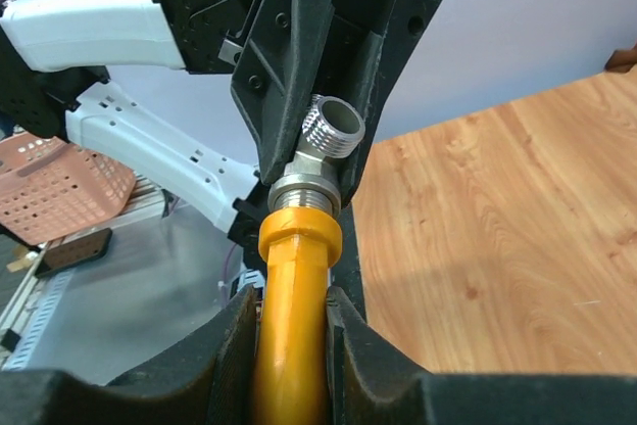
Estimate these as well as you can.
The width of the silver threaded fitting at (333,127) is 0.8 inches.
